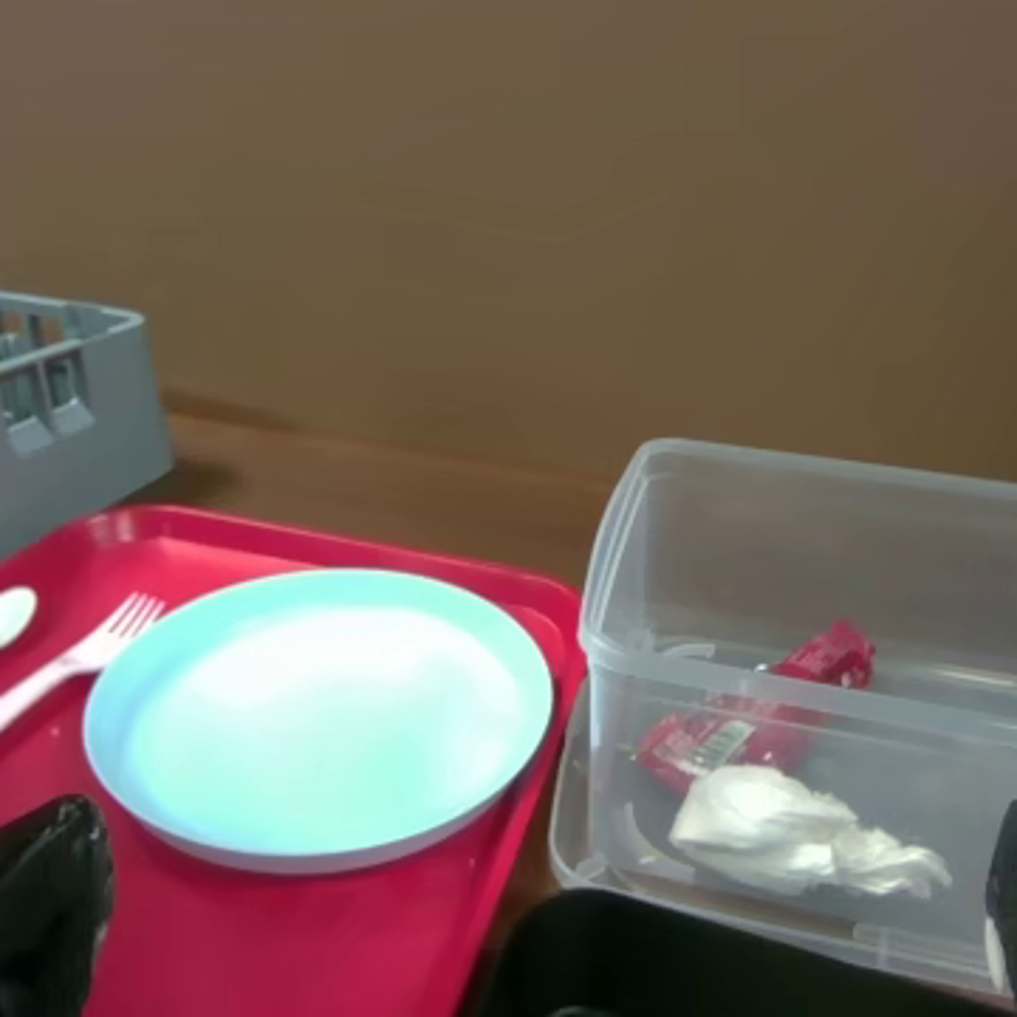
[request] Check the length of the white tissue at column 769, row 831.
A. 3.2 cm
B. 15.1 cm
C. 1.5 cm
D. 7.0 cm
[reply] D
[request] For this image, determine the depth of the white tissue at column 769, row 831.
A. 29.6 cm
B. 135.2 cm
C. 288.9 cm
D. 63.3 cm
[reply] A
